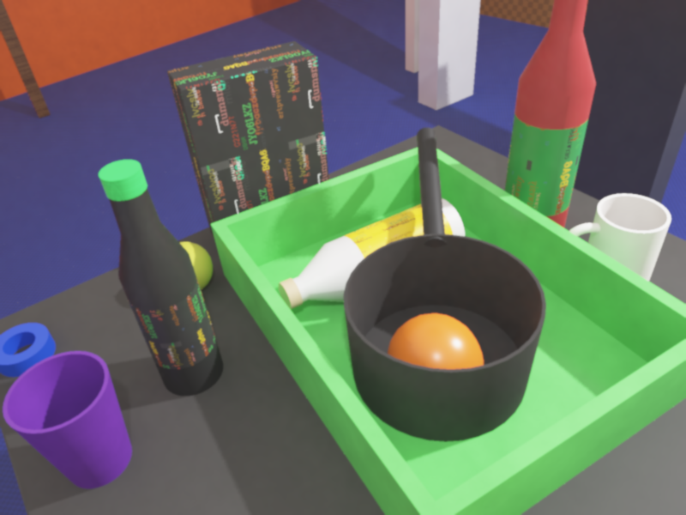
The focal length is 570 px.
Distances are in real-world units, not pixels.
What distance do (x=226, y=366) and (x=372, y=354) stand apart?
0.610 ft

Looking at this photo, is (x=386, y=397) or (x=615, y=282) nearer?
(x=386, y=397)

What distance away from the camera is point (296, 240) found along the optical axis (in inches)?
27.26

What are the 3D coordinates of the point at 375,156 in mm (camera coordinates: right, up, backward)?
(49, 154, -873)

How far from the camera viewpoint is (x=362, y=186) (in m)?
0.701

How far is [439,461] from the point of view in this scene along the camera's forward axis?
47.1 centimetres

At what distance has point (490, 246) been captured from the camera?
1.752 ft

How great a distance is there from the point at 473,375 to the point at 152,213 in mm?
275

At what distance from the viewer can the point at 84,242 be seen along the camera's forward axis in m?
1.963

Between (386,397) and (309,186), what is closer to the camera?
(386,397)

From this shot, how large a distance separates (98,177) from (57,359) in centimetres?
203.5

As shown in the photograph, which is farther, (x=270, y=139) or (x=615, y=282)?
(x=270, y=139)

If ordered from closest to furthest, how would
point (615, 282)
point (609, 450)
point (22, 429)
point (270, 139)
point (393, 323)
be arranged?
point (22, 429) → point (609, 450) → point (615, 282) → point (393, 323) → point (270, 139)

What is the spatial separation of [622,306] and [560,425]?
18.2 centimetres

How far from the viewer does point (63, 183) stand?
90.11 inches

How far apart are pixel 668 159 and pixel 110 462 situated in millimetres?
1752

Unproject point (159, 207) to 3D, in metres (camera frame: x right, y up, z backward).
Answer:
(-0.679, 0.185, -2.102)

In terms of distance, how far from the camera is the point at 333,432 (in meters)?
0.490

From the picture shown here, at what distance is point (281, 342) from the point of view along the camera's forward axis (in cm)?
53.9

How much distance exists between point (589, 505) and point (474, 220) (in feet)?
1.139

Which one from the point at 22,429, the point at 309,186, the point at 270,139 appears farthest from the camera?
the point at 309,186

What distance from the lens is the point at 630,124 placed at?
1.695 meters

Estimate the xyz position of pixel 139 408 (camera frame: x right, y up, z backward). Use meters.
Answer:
(-0.192, -0.142, -0.538)
